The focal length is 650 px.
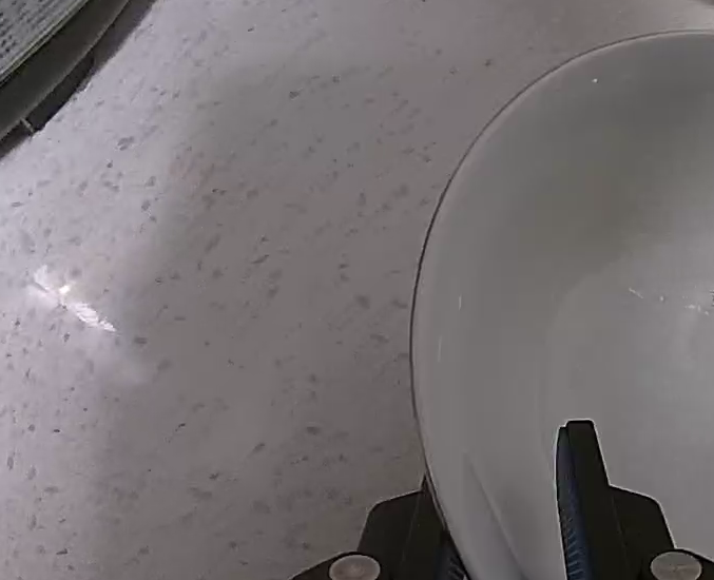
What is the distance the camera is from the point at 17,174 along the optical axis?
208 millimetres

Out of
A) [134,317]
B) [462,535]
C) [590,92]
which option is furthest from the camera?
[134,317]

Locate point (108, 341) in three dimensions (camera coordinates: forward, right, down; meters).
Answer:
(0.184, -0.075, 0.015)

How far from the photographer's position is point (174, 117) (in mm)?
214

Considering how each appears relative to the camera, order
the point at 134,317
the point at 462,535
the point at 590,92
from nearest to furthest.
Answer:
1. the point at 462,535
2. the point at 590,92
3. the point at 134,317

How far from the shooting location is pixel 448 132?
210 mm

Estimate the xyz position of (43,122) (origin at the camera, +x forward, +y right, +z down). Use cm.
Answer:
(21.3, -11.7, -5.8)

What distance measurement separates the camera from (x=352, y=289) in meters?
0.189

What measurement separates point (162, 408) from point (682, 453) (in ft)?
0.453

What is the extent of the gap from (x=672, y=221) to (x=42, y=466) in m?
0.187

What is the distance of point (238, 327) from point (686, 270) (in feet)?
0.408

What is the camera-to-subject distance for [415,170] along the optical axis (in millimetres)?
204

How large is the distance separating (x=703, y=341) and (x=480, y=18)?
5.84 inches

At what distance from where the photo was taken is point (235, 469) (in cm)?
16.8

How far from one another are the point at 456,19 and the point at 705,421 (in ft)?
0.554

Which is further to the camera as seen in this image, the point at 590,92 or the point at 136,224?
the point at 136,224

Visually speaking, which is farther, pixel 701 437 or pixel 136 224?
pixel 136 224

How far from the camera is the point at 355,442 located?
170 mm

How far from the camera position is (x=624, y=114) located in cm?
13.6

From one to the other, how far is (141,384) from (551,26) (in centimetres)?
19.3

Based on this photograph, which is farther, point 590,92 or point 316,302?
point 316,302

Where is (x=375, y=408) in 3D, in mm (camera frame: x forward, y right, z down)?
(175, 5, 32)

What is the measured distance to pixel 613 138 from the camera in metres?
0.139
